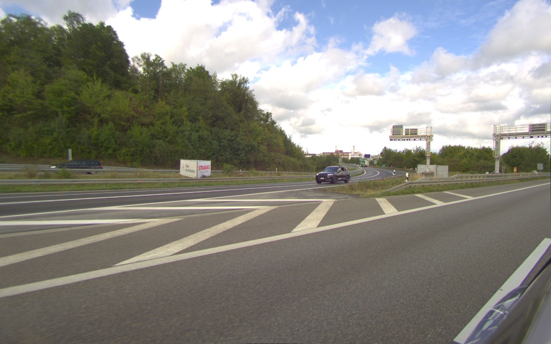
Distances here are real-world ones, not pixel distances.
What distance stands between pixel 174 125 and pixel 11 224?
47185mm

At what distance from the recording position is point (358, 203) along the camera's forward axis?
503 inches

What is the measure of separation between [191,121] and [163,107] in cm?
620

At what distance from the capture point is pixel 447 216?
932 centimetres

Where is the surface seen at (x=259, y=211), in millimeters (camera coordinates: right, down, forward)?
(-450, 1489, 10266)

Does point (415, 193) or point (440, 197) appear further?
point (415, 193)

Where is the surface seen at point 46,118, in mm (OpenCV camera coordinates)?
(-29058, -6263, 36821)

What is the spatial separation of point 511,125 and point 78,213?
49.1m

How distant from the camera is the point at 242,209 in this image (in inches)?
417

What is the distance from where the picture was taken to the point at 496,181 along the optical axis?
101 feet

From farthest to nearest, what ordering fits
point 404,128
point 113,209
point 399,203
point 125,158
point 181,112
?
1. point 181,112
2. point 404,128
3. point 125,158
4. point 399,203
5. point 113,209

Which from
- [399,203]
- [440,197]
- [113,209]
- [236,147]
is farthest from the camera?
[236,147]

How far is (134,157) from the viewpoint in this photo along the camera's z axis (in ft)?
137

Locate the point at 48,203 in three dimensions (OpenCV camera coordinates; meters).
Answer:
(-8.89, 1.34, 11.32)

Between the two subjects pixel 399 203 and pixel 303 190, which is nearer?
pixel 399 203

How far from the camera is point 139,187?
23.0 meters

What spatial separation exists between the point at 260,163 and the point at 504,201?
166 feet

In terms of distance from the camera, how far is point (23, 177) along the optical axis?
2247 cm

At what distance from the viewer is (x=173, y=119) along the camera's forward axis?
5291 cm

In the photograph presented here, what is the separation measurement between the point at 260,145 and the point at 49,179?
5069 cm

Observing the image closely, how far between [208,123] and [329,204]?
47.9 m

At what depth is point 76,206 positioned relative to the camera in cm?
1045

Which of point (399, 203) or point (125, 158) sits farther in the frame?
point (125, 158)
